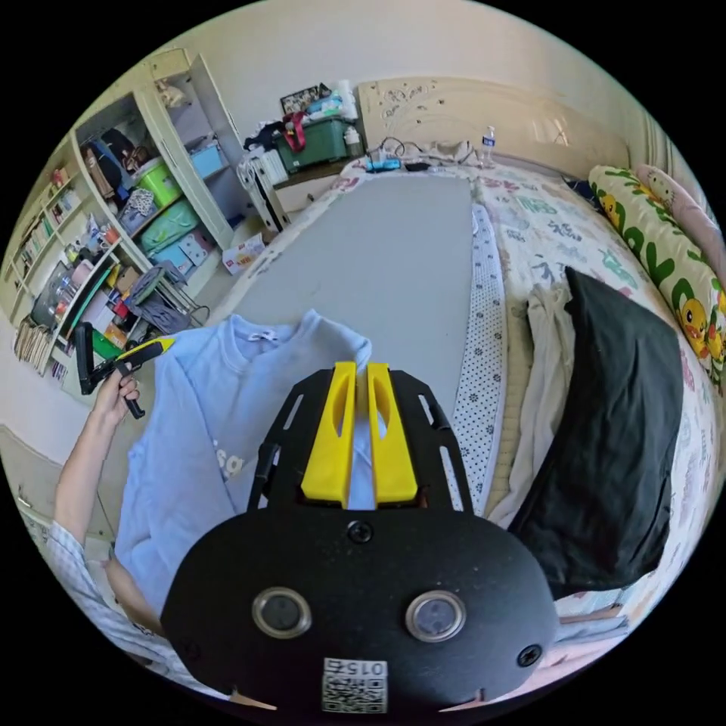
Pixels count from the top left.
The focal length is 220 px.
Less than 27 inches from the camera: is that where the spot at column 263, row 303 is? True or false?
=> true
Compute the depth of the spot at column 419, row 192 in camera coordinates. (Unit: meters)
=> Somewhere near 0.654 meters.
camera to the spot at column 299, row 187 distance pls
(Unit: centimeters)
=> It's 116.2 centimeters away.
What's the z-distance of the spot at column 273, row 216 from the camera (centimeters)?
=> Its depth is about 153.3 centimeters.
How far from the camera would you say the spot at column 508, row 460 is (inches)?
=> The depth is 8.9 inches.
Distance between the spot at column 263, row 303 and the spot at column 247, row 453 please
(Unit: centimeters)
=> The distance is about 34.3 centimeters.
